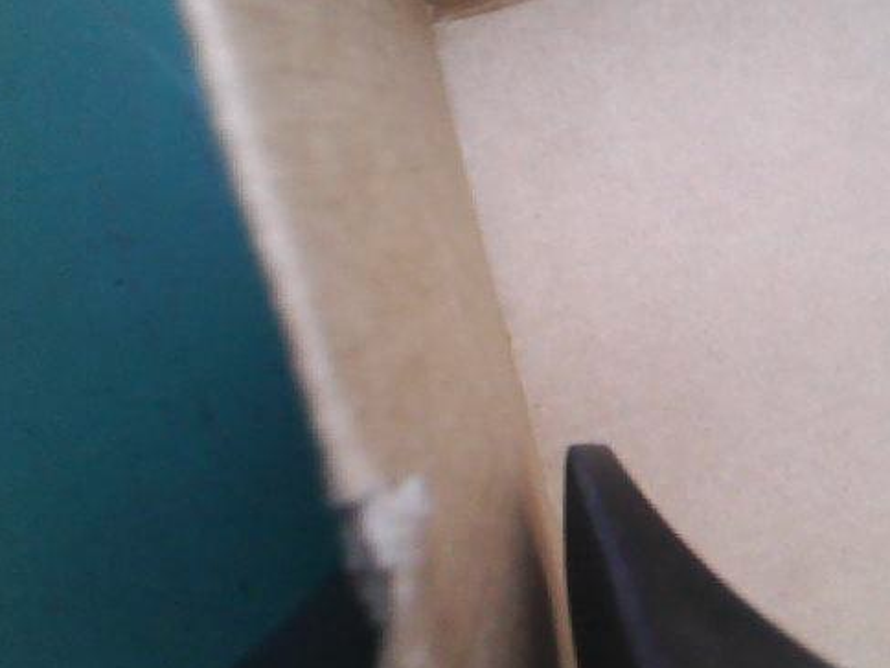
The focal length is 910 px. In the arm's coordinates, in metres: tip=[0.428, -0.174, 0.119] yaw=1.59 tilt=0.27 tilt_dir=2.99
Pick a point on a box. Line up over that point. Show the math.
Box: pixel (605, 161)
Where the gripper would land: (502, 425)
Gap right in the picture ≈ 0.020 m
Gap up in the picture ≈ 0.047 m
Picture right, in the arm's axes = (cos(yaw), sin(yaw)) = (cos(1.59), sin(1.59)) = (-0.019, 1.000)
Picture up, in the arm's axes = (-sin(yaw), cos(yaw)) = (-1.000, -0.019)
Move = gap right × picture right + gap up × picture up = 0.020 × (-0.019, 1.000) + 0.047 × (-1.000, -0.019) = (-0.047, 0.019) m
New position = tip + move = (0.428, -0.174) + (-0.047, 0.019) = (0.381, -0.155) m
Length of the move = √((-0.047)² + 0.019²) = 0.051 m
Lined up before the move (within 0.02 m)? 0.051 ≥ 0.02, so no
